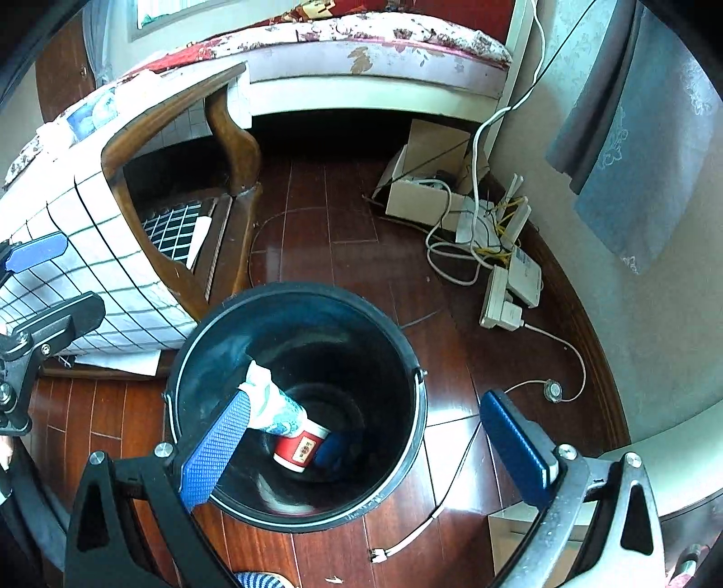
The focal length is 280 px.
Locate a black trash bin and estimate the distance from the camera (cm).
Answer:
(420, 407), 22.3 cm

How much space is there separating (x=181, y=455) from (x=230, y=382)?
0.284 m

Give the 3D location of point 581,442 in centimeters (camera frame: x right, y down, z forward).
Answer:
(46.6, 28.0, 40.8)

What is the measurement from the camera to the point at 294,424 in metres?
0.345

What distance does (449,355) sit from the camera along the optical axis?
20.34 inches

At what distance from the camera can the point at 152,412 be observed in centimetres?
39.8

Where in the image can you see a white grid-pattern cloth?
(90, 253)

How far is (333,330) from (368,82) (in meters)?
0.638

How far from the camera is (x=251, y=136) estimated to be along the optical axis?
1.731ft

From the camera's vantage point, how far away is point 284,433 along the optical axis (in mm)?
339

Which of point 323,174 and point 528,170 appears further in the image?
point 323,174

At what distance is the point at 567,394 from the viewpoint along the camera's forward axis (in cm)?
46.8

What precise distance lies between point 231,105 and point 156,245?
14.47 inches

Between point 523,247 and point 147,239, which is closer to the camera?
point 147,239

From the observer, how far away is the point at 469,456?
41.3cm

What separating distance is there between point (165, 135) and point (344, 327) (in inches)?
27.27

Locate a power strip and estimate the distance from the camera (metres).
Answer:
(501, 303), 0.525 metres

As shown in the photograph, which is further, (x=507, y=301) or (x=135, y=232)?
(x=507, y=301)

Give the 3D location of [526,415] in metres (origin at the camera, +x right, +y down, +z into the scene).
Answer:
(0.318, 0.203, 0.450)

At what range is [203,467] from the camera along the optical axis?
2.61 inches
